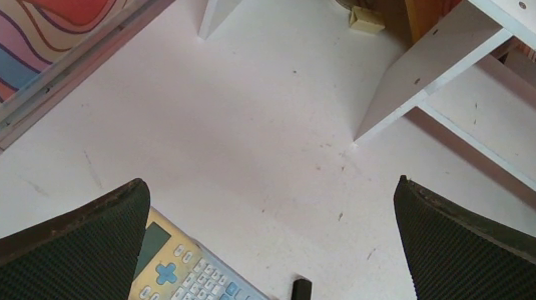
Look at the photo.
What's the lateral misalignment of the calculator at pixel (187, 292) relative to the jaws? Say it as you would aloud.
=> seventy-nine millimetres left
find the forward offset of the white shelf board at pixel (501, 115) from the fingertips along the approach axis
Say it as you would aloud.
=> two hundred thirty-four millimetres
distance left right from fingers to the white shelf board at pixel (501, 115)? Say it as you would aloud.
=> two hundred sixty-nine millimetres right
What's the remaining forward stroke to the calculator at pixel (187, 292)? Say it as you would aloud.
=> forty millimetres
